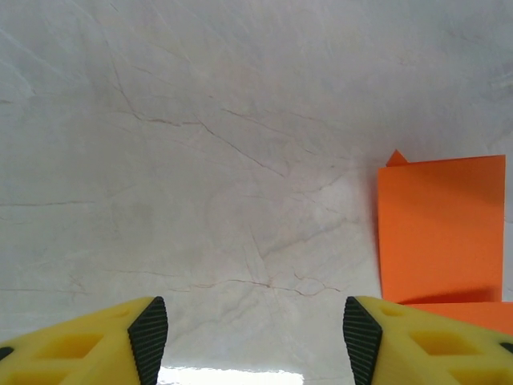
The breadth of the orange sheet at (441, 208) is about 9 cm.
The distance between the lens and the orange sheet at (441, 208) is 22 cm.
